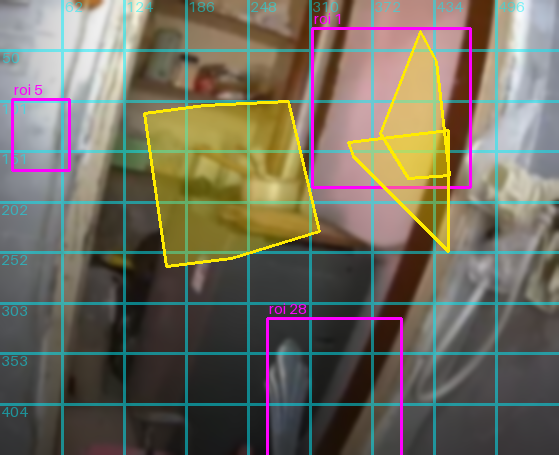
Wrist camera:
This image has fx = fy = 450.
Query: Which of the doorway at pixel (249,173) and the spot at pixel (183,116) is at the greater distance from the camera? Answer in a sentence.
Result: The spot at pixel (183,116) is deeper.
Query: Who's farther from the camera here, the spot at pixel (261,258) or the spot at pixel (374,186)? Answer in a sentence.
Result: The spot at pixel (374,186) lies farther out.
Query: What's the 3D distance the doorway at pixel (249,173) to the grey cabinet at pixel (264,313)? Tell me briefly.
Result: approx 1.7 ft
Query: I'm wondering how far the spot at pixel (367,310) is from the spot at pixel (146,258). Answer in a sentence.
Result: I'd say 2.7 ft.
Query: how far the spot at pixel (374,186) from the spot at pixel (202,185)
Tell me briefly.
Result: About 2.4 ft, straight-line.
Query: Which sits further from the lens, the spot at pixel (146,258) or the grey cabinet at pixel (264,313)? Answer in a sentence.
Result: That's the spot at pixel (146,258).
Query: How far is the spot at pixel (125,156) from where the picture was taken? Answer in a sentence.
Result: It's roughly 5.6 ft from the lens.
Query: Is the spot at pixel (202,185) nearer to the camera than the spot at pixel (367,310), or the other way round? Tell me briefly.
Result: Looks like the spot at pixel (367,310).
